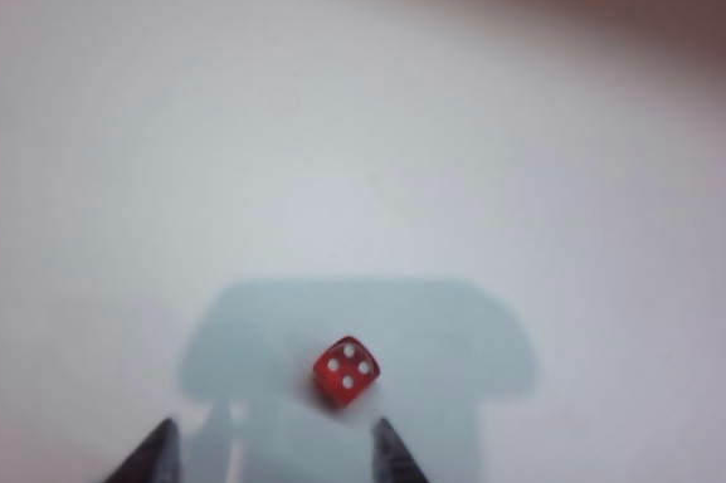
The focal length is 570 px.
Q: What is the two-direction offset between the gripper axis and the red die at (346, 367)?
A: Right: 1.2 cm and down: 2.1 cm.
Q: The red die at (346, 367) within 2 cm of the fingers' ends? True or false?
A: False.
